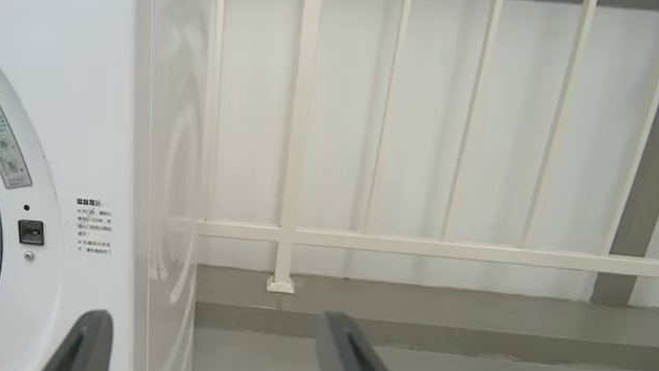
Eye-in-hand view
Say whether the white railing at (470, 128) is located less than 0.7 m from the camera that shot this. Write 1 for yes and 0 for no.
0
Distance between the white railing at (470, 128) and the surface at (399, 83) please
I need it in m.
0.21 m
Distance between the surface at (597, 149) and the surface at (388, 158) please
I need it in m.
0.56 m
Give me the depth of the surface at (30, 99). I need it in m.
0.38 m
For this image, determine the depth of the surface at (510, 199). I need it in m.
1.54 m
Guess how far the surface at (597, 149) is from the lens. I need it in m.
1.61 m
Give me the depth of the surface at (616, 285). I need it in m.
1.66 m
